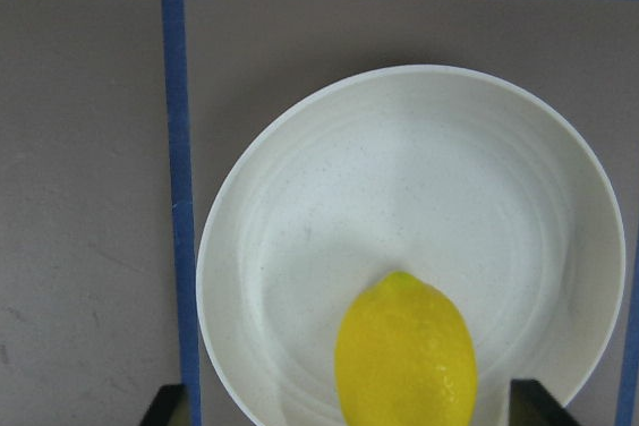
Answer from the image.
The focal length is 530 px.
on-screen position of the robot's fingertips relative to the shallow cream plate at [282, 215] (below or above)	below
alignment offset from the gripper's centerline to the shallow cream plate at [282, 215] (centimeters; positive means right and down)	[-2.4, -4.1]
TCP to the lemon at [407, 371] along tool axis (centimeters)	5.2
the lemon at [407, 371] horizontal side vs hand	right
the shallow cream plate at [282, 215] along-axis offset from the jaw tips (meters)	0.099
